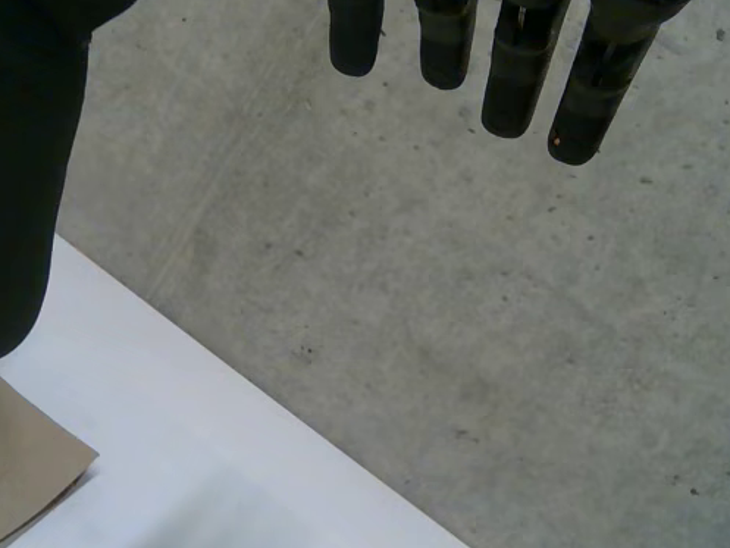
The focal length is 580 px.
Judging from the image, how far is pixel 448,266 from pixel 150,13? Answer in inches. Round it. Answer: ~18 in
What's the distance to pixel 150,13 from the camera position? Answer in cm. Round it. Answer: Roughly 69 cm from the viewpoint.
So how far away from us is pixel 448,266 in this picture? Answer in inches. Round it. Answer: Roughly 26 in.
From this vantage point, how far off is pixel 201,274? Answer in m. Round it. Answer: 0.71 m.
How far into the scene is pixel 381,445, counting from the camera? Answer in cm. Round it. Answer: Pixel 381,445 sits about 69 cm away.
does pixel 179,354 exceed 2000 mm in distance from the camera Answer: no
